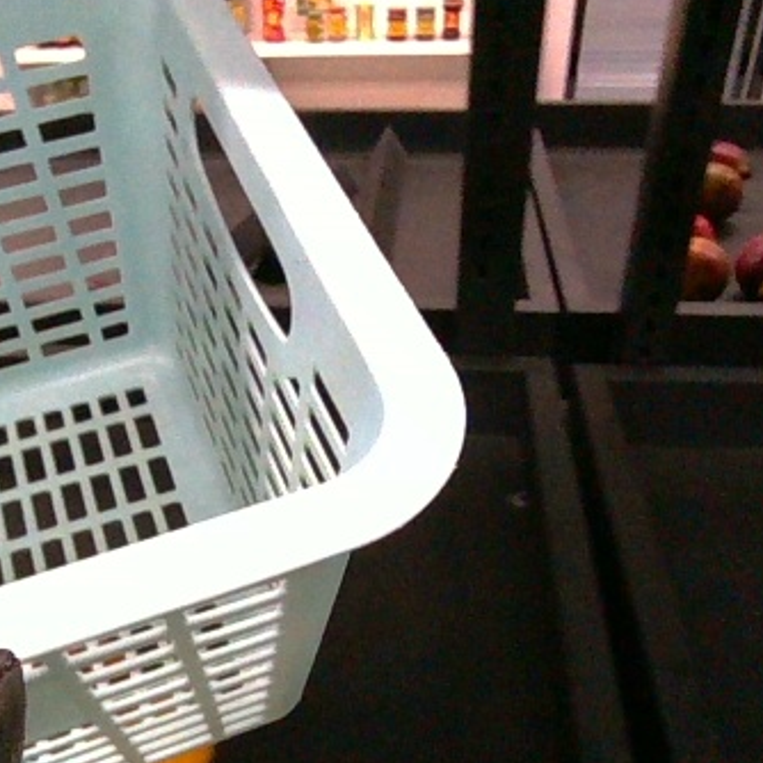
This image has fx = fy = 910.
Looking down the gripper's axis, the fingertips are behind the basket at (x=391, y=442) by 9.3 centimetres.
